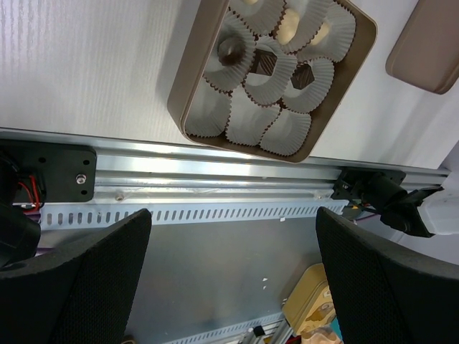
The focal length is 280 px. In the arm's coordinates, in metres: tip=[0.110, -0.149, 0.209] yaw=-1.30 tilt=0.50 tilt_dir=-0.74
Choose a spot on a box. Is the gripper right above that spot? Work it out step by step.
Box: pixel (179, 91)
Going straight down, the gripper lands at: (151, 90)
Error right in the picture ≈ 0.024 m
Error up in the picture ≈ 0.004 m
Picture right, in the arm's axes = (cos(yaw), sin(yaw)) = (cos(-1.30), sin(-1.30)) = (0.267, -0.964)
Picture up, in the arm's axes = (-sin(yaw), cos(yaw)) = (0.964, 0.267)
Move = error right × picture right + error up × picture up = 0.024 × (0.267, -0.964) + 0.004 × (0.964, 0.267) = (0.010, -0.022) m
New position = tip + move = (0.110, -0.149) + (0.010, -0.022) = (0.120, -0.171) m
Distance to move = √(0.010² + (-0.022)²) = 0.024 m
Lined up (within 0.02 m)? 0.024 ≥ 0.02, so no
